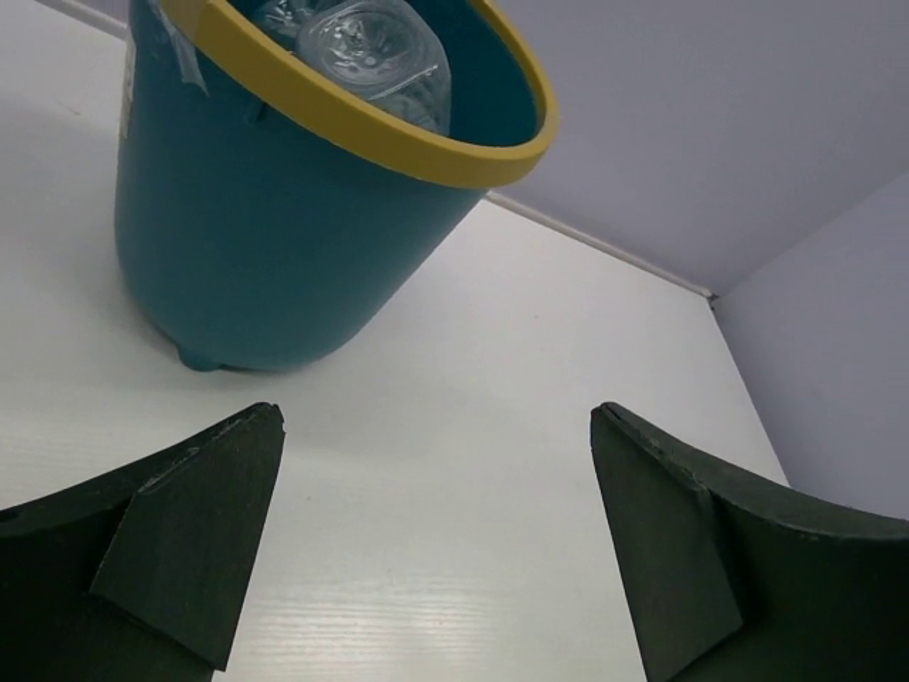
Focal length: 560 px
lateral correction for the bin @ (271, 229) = left
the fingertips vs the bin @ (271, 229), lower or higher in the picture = lower
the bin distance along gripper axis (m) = 0.151
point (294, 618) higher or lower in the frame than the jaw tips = lower
